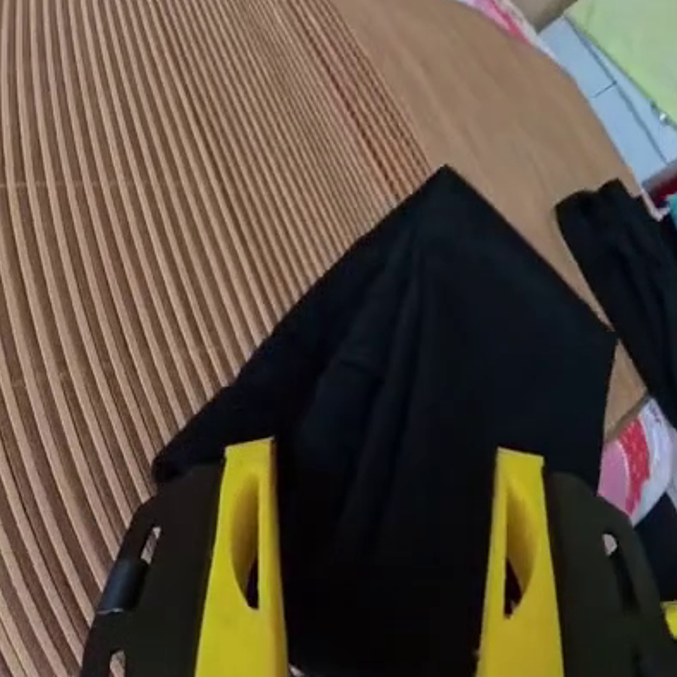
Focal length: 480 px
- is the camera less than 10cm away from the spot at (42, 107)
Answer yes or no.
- no
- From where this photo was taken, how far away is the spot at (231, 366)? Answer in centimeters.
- approximately 19.2cm
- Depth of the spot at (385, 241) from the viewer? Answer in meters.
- approximately 0.279m
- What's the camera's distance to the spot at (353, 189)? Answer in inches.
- approximately 11.5in
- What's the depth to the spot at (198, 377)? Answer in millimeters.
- approximately 182mm
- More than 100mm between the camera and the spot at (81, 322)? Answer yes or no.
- yes
